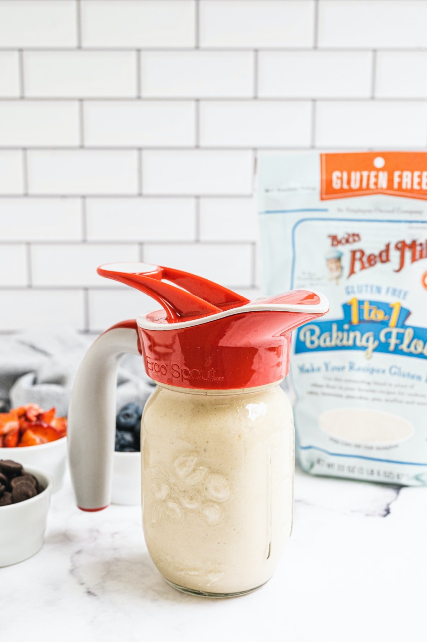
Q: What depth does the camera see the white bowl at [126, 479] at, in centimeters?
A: 58.0 cm
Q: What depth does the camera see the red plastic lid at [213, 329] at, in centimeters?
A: 43.2 cm
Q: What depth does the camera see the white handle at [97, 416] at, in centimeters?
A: 50.5 cm
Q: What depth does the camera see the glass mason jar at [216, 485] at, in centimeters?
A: 45.0 cm
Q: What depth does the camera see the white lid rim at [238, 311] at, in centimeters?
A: 42.1 cm
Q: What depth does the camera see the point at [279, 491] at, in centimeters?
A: 46.8 cm
